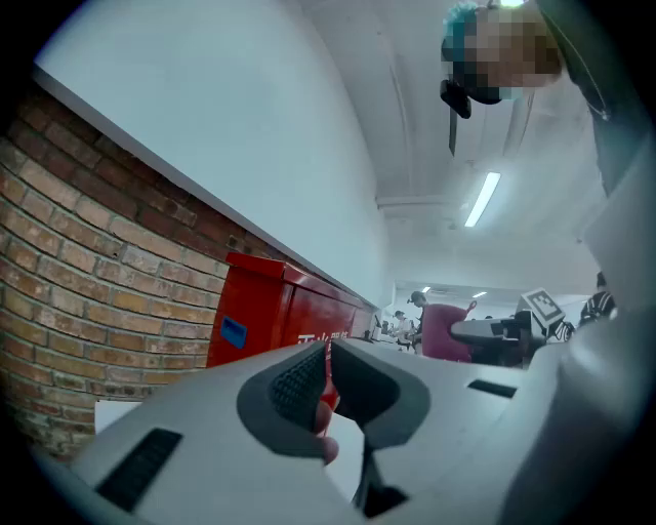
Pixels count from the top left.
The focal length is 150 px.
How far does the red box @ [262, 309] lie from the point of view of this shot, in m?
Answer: The red box @ [262, 309] sits about 0.215 m away.
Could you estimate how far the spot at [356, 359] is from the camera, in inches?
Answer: Estimated at 3.2 in.
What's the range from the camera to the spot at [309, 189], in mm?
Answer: About 726 mm.
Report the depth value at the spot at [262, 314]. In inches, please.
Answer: Looks like 8.4 in.
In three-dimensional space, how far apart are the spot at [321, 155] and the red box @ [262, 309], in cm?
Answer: My estimate is 90.9 cm.
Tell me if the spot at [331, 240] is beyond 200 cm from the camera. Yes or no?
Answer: No.
